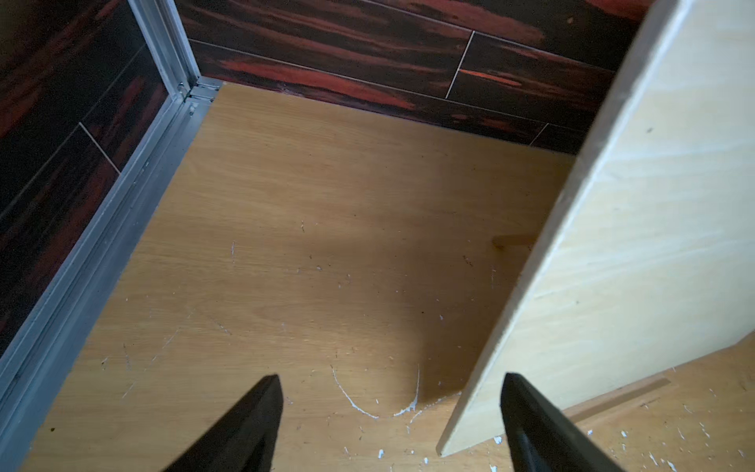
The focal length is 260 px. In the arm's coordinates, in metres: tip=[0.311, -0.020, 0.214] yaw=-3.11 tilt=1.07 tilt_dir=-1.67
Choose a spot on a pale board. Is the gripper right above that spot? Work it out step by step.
Pale board: pixel (633, 295)
Where the gripper would land: (338, 412)
Error right in the picture ≈ 0.145 m
Error up in the picture ≈ 0.047 m
Picture right, in the arm's axes = (cos(yaw), sin(yaw)) = (cos(-3.11), sin(-3.11)) = (-1.000, -0.032)
Picture up, in the arm's axes = (-sin(yaw), cos(yaw)) = (0.032, -1.000)
Move = error right · picture right + error up · picture up = 0.145 · (-1.000, -0.032) + 0.047 · (0.032, -1.000) = (-0.143, -0.052) m
Target = tip + move = (0.311, -0.020) + (-0.143, -0.052) = (0.168, -0.072) m
Distance to move = √((-0.143)² + (-0.052)²) = 0.152 m
Lined up (within 0.02 m)? 0.152 ≥ 0.02, so no
